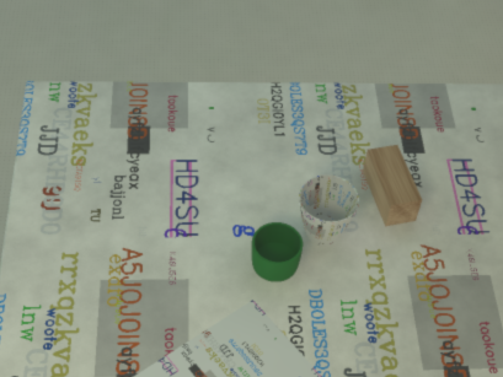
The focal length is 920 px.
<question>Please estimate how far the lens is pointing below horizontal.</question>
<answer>~51°.</answer>
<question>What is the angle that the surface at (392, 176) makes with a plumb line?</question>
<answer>~90°.</answer>
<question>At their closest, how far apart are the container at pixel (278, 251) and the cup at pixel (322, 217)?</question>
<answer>~1.4 centimetres.</answer>
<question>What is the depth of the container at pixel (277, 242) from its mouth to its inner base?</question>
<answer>~3.2 centimetres.</answer>
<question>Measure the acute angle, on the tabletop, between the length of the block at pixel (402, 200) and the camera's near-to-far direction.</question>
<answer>~17°.</answer>
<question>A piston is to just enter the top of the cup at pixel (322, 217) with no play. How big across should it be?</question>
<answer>~6.1 centimetres.</answer>
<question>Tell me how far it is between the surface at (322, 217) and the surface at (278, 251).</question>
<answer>~6.9 centimetres.</answer>
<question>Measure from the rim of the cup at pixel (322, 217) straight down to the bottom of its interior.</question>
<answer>~5.6 centimetres.</answer>
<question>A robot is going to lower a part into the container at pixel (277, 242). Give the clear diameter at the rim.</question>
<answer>~4.9 centimetres.</answer>
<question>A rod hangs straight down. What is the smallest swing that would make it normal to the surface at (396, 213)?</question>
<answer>~90°.</answer>
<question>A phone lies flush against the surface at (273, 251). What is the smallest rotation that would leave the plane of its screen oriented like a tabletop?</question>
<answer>~0°.</answer>
